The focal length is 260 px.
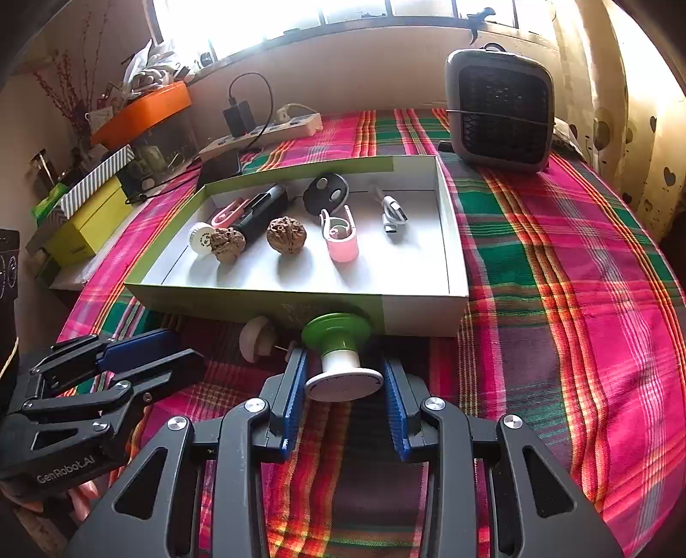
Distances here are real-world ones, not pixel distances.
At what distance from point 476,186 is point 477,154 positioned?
4.5cm

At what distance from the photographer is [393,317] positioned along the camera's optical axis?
116 millimetres

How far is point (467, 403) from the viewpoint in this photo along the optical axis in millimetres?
101

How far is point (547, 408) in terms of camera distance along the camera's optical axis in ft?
0.28

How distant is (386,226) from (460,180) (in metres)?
0.10

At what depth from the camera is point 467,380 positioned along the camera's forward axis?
10.8cm

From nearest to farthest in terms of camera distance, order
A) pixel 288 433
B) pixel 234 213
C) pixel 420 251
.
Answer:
1. pixel 288 433
2. pixel 420 251
3. pixel 234 213

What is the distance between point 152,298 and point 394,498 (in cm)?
19.4

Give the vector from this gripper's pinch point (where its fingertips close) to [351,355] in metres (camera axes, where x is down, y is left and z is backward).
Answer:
(-0.009, -0.003, 0.023)

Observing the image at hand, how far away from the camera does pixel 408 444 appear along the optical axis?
6.5cm

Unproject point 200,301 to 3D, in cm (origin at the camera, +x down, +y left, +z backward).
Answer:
(0.8, 8.3, -14.0)

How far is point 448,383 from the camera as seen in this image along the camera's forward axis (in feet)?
0.36

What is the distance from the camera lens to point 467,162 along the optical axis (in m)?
0.24

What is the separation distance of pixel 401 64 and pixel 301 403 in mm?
576

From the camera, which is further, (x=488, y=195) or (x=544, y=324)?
(x=488, y=195)

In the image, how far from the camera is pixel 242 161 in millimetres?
362

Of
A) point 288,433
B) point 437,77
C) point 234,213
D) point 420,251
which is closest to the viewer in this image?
point 288,433

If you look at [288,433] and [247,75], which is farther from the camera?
[247,75]

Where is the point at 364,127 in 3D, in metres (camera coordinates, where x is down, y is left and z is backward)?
(-0.258, -0.037, -0.367)

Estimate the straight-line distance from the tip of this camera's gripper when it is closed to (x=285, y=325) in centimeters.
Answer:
3.6

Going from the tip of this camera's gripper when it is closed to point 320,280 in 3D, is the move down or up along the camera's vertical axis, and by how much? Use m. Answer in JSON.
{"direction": "up", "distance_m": 0.041}

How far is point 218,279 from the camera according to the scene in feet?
0.61

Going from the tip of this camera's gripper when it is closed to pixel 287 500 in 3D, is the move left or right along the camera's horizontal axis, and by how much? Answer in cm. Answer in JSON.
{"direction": "left", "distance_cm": 2.5}

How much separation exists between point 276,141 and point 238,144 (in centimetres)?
7.8

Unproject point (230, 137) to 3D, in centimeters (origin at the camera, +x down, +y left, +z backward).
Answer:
(-29.9, 22.3, -43.2)

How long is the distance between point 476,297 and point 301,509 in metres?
0.14

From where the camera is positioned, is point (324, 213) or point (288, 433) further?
point (324, 213)
